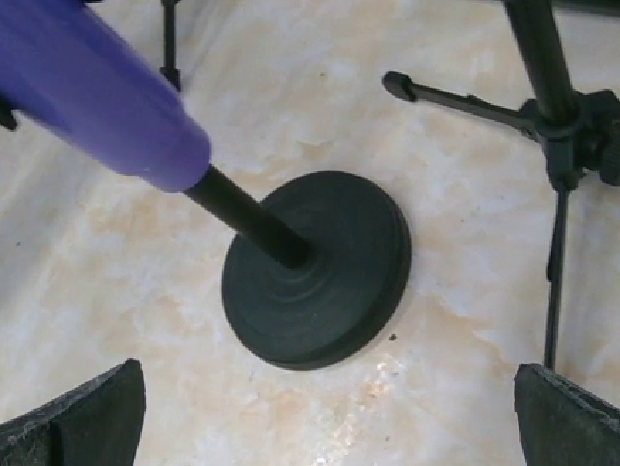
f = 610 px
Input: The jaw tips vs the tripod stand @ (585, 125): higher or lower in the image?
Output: lower
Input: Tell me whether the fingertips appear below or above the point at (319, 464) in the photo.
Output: above
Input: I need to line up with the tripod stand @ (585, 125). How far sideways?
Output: right 9.8 centimeters
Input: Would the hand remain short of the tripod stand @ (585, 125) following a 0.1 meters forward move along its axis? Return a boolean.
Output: true
